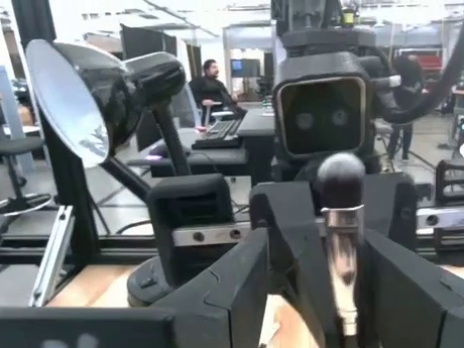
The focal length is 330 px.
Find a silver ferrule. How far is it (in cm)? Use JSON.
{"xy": [343, 218], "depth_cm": 9.4}
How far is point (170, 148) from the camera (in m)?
0.427
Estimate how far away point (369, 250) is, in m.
0.094
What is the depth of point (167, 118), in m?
0.418
